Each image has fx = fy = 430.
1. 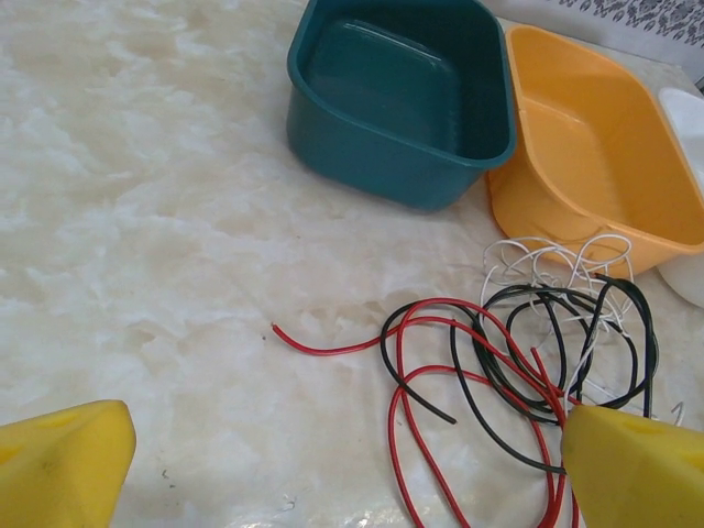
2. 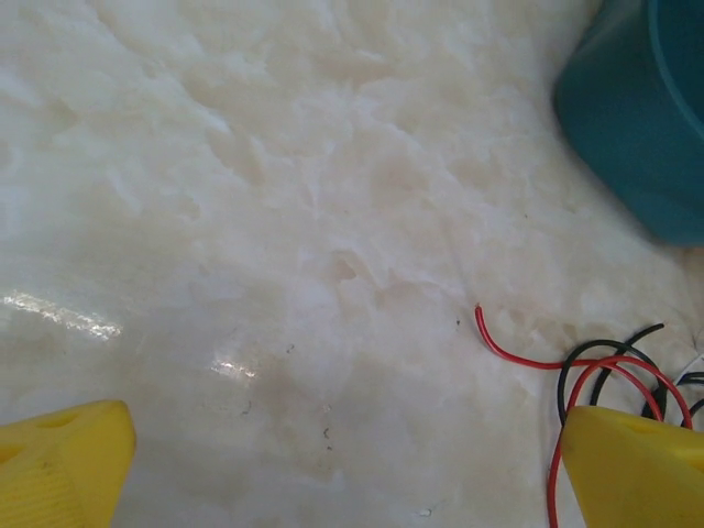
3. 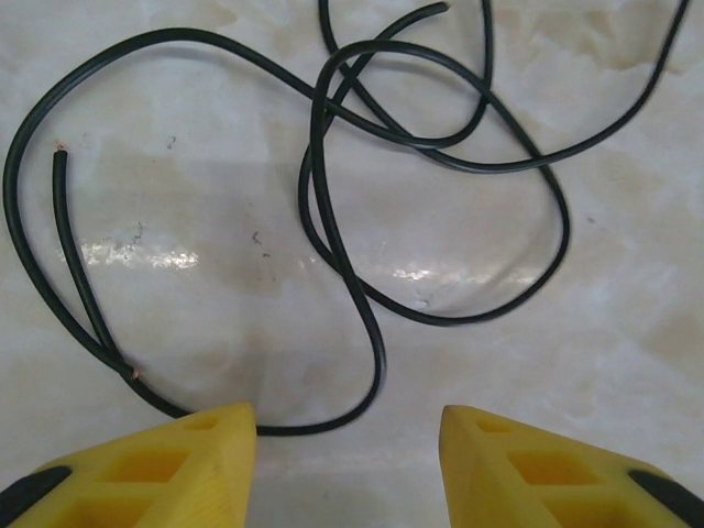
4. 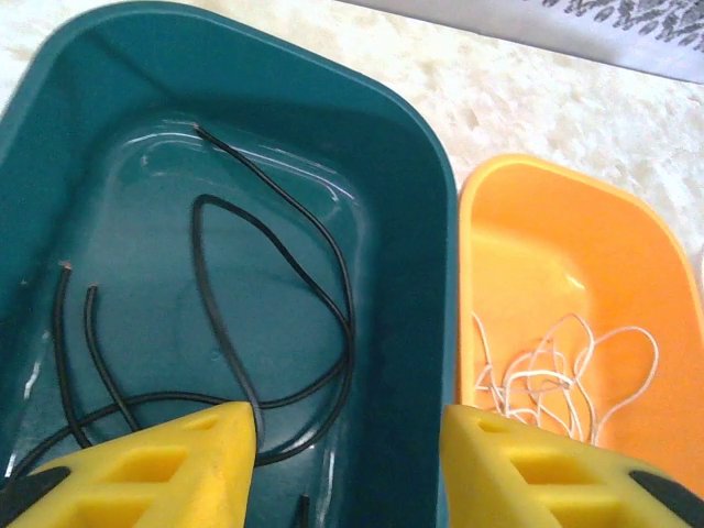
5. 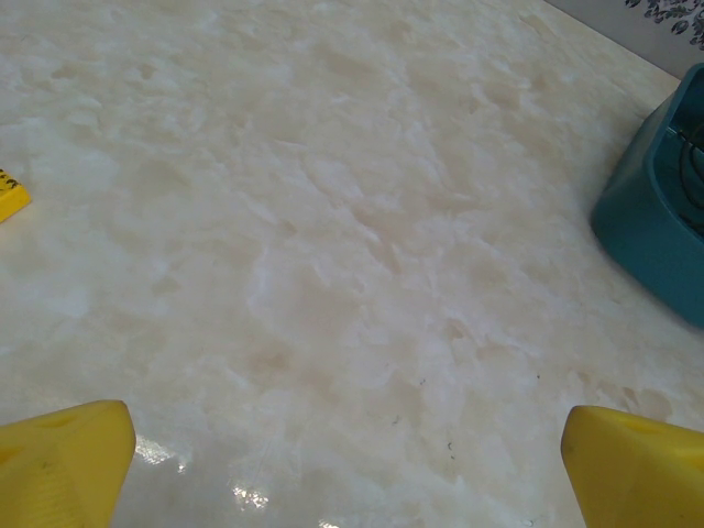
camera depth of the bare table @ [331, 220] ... 27.9 cm
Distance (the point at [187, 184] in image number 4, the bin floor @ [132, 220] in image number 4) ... 3.1 cm
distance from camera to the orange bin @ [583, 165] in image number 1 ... 42.7 cm
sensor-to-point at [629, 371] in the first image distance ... 30.9 cm
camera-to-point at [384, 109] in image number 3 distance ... 13.9 cm
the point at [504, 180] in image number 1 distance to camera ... 32.8 cm
